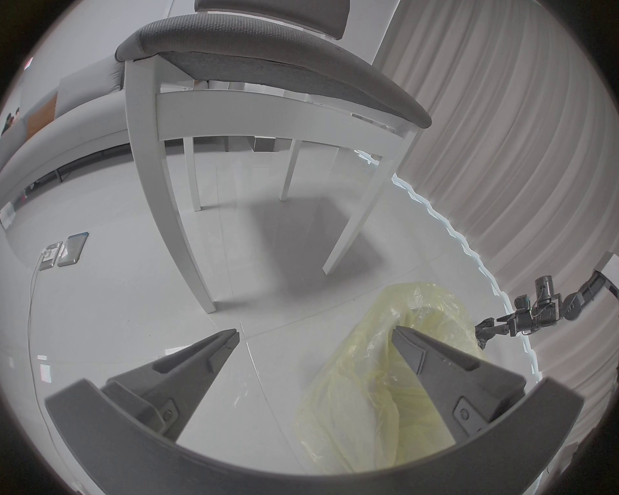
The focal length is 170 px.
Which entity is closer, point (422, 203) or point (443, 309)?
point (443, 309)

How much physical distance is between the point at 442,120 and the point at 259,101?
165.7 centimetres

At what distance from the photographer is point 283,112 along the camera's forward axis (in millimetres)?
125

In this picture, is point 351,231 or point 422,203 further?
point 422,203

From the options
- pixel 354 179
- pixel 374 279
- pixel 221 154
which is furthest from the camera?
pixel 354 179

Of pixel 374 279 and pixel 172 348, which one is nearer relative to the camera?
pixel 172 348

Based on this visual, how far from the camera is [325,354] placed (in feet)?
1.137

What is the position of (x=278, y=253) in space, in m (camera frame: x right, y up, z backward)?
(-0.094, -0.017, -0.501)

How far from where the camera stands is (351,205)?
0.823m

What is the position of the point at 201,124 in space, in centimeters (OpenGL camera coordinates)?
(-8.7, 9.8, -10.1)

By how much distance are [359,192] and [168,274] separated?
97.5 centimetres

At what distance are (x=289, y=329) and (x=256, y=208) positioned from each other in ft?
1.450

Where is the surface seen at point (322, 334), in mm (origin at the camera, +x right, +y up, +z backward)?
(32, -209, -377)

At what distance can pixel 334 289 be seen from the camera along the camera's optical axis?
1.548 feet

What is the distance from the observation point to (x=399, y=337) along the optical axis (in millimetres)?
82

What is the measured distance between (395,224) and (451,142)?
3.064 feet

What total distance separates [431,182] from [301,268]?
54.32 inches

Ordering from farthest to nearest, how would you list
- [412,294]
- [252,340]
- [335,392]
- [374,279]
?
[374,279], [252,340], [412,294], [335,392]

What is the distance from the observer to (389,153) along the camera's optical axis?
0.765 feet

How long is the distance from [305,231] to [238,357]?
0.437 meters

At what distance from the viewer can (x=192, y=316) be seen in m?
0.317

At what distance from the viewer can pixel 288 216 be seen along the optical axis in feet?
2.055

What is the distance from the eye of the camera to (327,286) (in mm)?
469
